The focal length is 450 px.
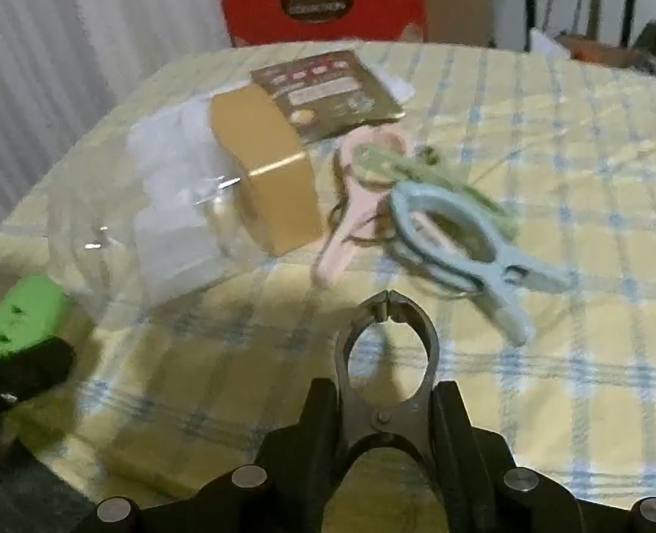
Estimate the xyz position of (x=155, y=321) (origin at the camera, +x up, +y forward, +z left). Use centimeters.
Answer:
(-2.6, 21.2, 8.5)

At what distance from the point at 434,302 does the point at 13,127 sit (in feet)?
1.808

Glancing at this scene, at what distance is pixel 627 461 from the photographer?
12.6 centimetres

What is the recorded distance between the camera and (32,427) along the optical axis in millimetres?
174

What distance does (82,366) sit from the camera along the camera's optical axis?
20.0cm

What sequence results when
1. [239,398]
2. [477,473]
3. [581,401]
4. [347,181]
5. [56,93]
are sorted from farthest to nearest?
[56,93] > [347,181] > [239,398] > [581,401] > [477,473]

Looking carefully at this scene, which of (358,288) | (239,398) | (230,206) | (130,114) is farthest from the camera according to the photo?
(130,114)

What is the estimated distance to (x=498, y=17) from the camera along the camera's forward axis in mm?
917

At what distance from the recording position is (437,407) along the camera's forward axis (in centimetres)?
10.4

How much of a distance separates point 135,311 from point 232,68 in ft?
0.960

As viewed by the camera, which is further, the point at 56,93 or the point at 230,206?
the point at 56,93

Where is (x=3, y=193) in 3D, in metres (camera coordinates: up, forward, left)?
(0.095, 0.479, 0.430)

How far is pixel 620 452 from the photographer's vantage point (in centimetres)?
12.9

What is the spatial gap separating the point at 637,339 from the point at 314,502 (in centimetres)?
15.7

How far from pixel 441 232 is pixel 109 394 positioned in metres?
0.168

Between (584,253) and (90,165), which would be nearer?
(584,253)

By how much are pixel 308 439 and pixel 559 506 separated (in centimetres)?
5.3

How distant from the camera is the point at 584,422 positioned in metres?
0.141

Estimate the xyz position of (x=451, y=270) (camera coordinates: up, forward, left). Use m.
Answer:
(-0.002, 0.183, -0.051)

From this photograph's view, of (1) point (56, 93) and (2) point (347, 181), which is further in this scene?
(1) point (56, 93)

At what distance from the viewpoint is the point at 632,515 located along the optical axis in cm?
5.9

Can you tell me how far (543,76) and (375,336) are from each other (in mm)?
272

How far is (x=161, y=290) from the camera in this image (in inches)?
8.82
